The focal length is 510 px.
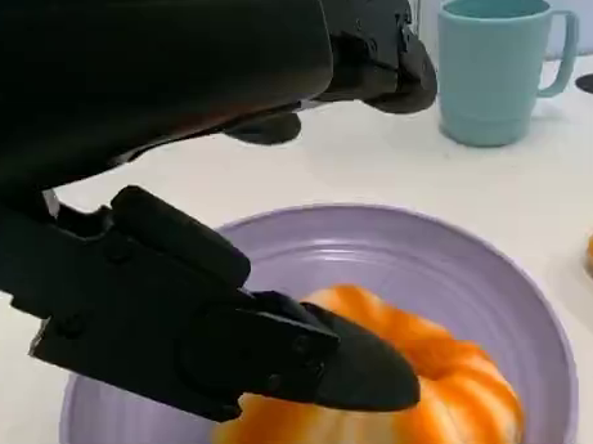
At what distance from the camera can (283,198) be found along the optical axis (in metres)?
0.34

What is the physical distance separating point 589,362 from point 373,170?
0.632 ft

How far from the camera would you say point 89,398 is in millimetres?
209

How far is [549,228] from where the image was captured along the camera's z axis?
286 millimetres

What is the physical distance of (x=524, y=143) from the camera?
1.193ft

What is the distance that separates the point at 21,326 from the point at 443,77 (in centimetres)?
30.7

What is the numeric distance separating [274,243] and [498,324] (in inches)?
4.84

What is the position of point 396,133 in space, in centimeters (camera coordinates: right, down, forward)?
(8.1, -7.1, 40.1)

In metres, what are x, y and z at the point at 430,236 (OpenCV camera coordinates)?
(0.069, 0.007, 0.259)

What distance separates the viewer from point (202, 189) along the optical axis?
37.0 centimetres

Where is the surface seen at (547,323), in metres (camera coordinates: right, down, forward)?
(0.104, 0.042, 0.202)

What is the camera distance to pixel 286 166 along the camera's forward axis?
1.255 ft

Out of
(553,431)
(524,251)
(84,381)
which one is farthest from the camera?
(524,251)

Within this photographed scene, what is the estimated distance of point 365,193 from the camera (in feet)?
1.11

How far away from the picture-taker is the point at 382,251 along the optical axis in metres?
0.27

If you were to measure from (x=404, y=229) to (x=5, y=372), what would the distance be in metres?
0.21

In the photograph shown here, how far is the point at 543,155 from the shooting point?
349 millimetres

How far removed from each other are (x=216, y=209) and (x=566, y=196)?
227 mm

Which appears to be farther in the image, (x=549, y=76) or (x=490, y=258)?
(x=549, y=76)

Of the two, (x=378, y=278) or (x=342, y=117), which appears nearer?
(x=378, y=278)

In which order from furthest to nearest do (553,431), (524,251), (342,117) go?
(342,117)
(524,251)
(553,431)

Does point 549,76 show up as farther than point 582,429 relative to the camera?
Yes

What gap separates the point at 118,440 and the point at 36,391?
6.7cm
